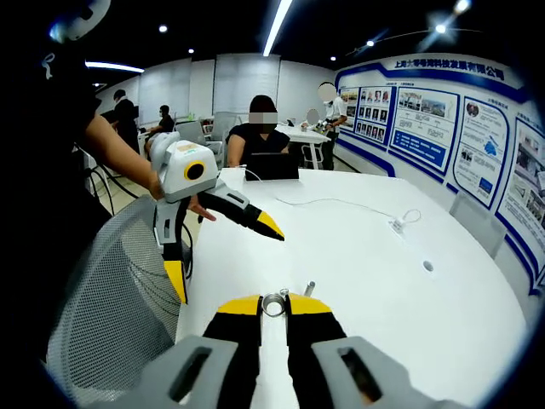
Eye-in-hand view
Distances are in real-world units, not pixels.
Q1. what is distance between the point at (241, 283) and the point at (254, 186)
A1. Best guess: 431 millimetres.

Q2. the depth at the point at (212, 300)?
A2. Somewhere near 270 millimetres.

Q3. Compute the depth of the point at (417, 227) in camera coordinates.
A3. 512 millimetres from the camera.

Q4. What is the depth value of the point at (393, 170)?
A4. It's 2343 millimetres away.

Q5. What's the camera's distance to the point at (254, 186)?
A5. Close to 674 millimetres.

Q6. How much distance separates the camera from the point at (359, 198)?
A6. It's about 659 millimetres away.

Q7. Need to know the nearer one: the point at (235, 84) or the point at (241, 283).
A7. The point at (241, 283) is the nearer one.

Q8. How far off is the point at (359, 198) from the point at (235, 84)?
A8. Around 4431 millimetres, point to point.

